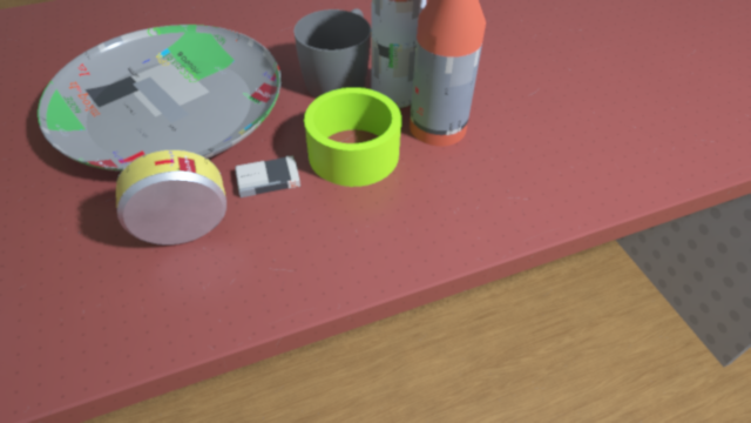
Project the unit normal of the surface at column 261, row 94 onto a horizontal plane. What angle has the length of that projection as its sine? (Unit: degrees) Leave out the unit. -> 26
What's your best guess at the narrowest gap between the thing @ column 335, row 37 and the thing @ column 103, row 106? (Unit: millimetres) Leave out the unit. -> 23
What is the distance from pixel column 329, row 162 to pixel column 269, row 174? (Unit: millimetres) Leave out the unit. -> 61
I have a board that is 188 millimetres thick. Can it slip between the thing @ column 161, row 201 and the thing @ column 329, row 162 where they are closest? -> No.
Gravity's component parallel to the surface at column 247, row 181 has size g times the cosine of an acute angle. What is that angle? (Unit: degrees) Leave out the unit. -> 90
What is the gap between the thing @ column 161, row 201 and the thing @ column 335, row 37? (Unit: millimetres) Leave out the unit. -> 172
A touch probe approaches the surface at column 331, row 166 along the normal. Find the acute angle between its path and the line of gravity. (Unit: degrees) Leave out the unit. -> 90
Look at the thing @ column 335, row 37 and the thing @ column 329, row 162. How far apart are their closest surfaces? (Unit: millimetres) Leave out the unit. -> 34
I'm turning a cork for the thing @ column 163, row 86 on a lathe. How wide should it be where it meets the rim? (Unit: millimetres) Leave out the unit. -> 245
